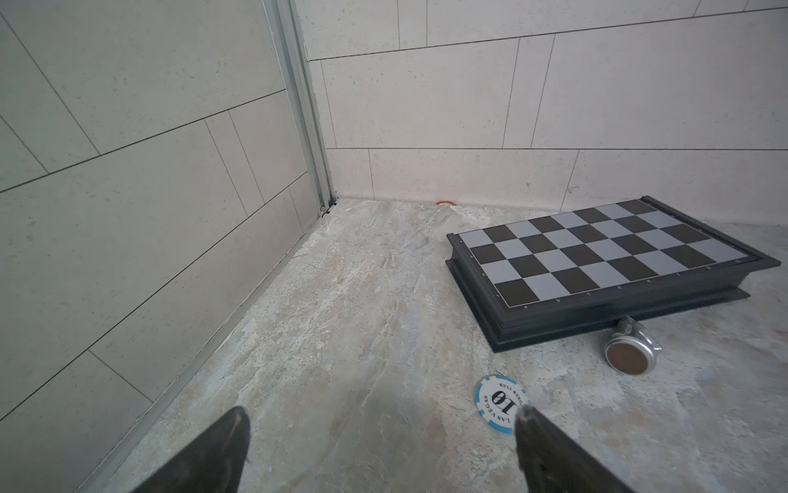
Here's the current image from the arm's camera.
which way to nudge the arm for the blue-and-white poker chip, left or right
Answer:
right
What's the range from the camera to the chessboard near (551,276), in millimeters? Leave out the unit.
Answer:
250
Looking at the image, is the chessboard situated on the gripper's left or right?
Answer:
right
Along the approach direction, how far is the blue-and-white poker chip past the fingertips, in millimeters? Leave out the unit.
Answer:
87
